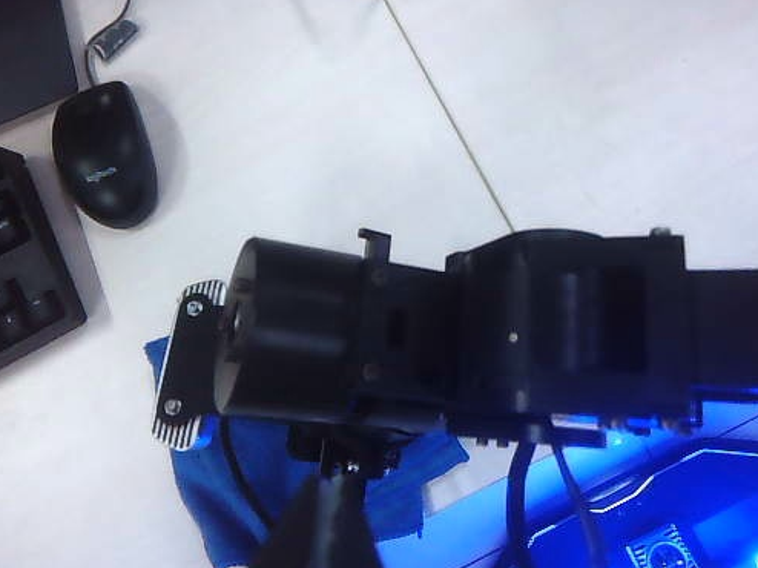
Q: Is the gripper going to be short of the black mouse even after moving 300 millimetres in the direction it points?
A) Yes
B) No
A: A) Yes
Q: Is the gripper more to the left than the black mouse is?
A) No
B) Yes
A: A) No
